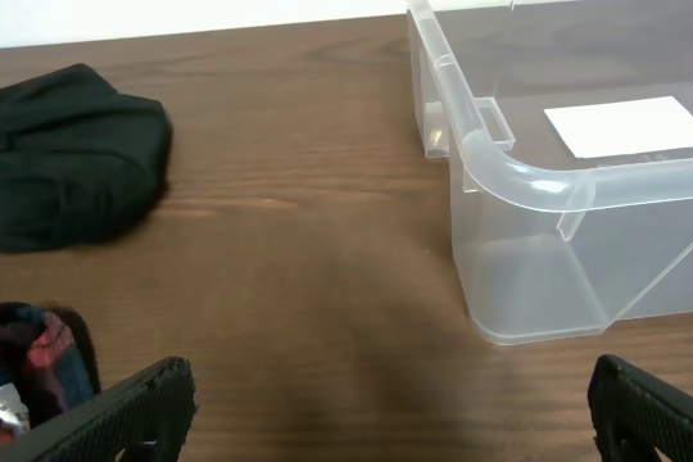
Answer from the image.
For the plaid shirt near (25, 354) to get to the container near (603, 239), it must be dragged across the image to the right.
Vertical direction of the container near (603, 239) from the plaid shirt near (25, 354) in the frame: up
